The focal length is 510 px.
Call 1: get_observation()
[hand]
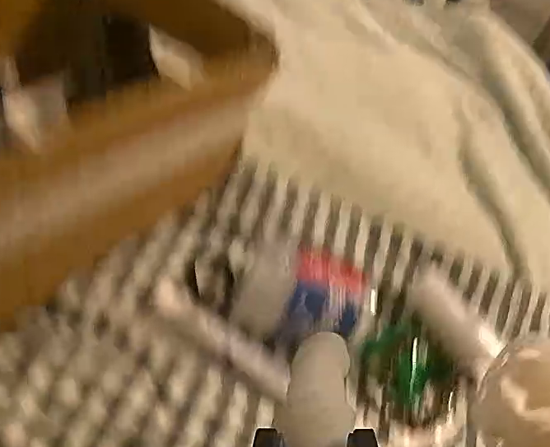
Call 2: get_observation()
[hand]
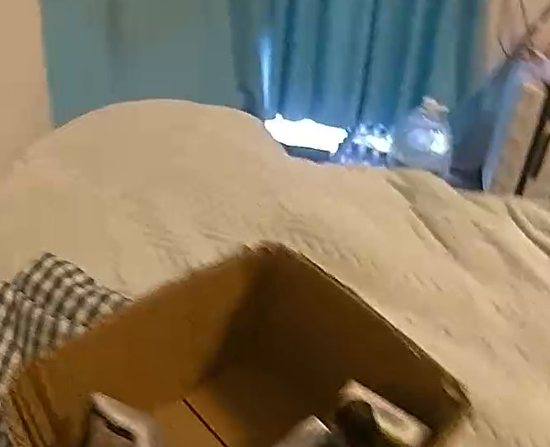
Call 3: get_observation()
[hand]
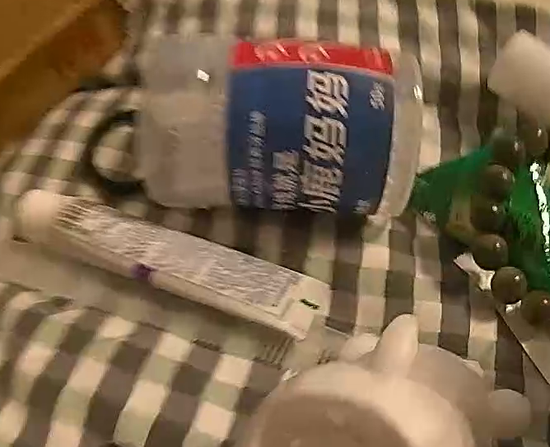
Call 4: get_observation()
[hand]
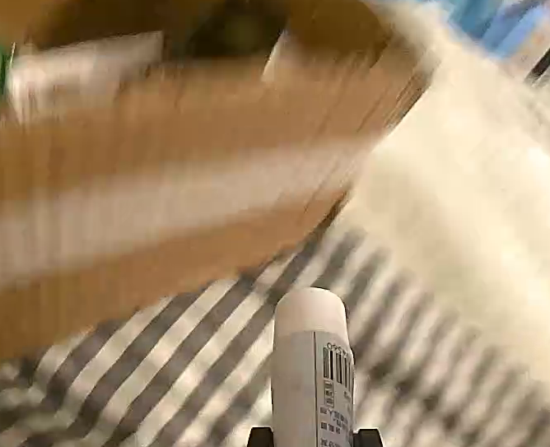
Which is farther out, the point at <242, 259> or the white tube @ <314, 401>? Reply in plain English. The point at <242, 259> is further.
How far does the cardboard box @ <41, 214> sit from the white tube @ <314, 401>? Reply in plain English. It comes to 89mm.
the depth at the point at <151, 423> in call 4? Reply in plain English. Depth: 211mm.
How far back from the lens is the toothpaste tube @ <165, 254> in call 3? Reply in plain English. Estimated at 161mm.
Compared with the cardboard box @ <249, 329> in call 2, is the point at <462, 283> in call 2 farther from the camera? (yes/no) Yes
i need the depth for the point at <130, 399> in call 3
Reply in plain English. 126mm.
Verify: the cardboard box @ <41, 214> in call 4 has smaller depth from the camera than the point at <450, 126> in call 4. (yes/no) Yes
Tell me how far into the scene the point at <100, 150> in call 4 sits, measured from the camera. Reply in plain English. Looks like 125mm.
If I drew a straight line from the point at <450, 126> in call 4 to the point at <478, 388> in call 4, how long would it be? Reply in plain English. Looks like 298mm.
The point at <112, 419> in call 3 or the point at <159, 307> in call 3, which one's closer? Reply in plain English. Should be the point at <112, 419> in call 3.
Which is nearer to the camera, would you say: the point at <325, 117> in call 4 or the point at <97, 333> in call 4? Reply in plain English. The point at <325, 117> in call 4 is closest.
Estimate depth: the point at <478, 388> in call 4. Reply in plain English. The camera is 297mm from the point at <478, 388> in call 4.
